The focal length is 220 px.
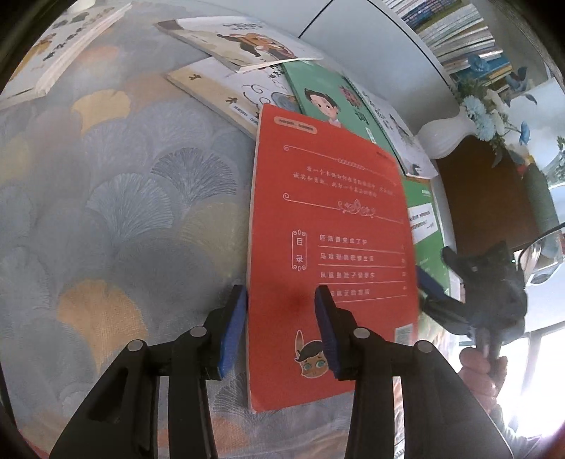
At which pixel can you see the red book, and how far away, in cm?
[328, 247], 14.5 cm

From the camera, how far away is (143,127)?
11.4 centimetres

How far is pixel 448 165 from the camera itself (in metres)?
0.465

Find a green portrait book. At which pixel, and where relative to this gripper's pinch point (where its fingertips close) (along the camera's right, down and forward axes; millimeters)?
[325,102], offset (53, -190, 87)

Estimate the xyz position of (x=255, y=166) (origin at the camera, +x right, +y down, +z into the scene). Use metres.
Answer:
(-0.017, -0.047, 0.143)

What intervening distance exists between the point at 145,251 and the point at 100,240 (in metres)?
0.029

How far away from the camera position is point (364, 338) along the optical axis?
7.2 cm

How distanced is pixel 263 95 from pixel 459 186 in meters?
0.561

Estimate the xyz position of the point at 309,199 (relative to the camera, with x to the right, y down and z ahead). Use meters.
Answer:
(0.020, -0.025, 0.150)

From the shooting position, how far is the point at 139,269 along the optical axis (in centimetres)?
9.7

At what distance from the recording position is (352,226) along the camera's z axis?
158mm

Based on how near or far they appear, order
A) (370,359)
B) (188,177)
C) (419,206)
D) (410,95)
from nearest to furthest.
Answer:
(370,359) < (188,177) < (419,206) < (410,95)

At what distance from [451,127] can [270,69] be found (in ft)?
1.439

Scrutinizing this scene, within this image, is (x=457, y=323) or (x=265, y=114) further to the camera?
(x=457, y=323)

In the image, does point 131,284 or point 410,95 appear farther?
point 410,95

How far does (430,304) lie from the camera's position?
0.658 ft

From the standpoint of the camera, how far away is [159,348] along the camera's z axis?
68 mm

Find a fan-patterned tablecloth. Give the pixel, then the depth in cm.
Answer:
(117,197), 9.8 cm

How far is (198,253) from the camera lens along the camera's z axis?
4.60 inches

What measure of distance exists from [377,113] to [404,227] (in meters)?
0.241
